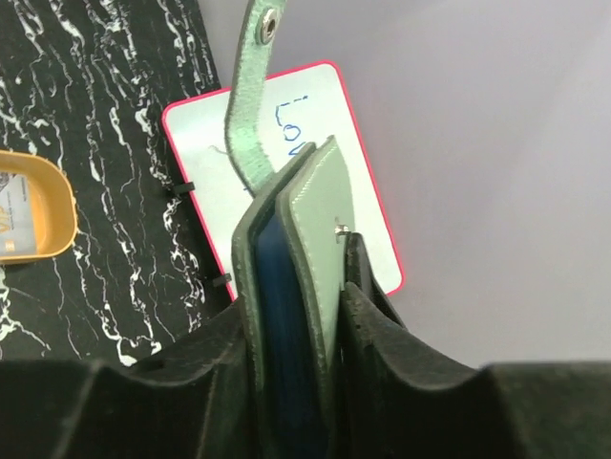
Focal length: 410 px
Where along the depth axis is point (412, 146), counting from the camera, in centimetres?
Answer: 73.0 centimetres
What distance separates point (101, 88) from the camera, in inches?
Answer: 21.8 inches
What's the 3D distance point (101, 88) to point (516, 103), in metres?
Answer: 0.618 metres
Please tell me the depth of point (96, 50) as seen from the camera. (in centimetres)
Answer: 56.0 centimetres
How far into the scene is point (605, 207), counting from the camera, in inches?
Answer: 24.6 inches
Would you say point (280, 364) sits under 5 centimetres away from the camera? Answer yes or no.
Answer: no
